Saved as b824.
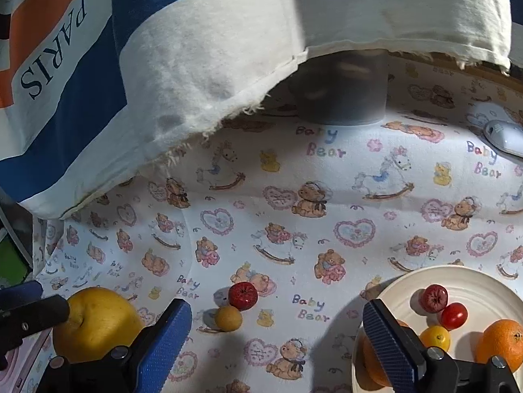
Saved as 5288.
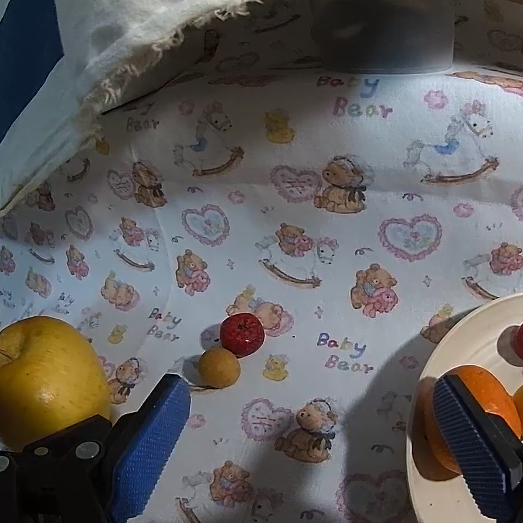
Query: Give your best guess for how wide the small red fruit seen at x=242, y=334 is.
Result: 2.8 cm
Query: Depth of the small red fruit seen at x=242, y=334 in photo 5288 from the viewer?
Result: 20.0 cm, roughly.
